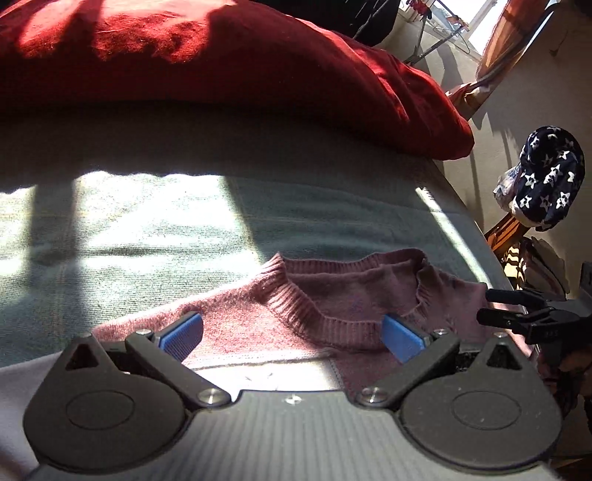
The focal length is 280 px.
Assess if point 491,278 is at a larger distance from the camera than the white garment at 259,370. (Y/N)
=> Y.
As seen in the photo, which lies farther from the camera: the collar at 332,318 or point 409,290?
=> Point 409,290.
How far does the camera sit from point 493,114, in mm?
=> About 1194 millimeters.
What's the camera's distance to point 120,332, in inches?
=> About 5.5 inches.
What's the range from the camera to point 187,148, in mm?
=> About 277 millimeters.
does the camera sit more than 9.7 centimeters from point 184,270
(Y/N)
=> Y.
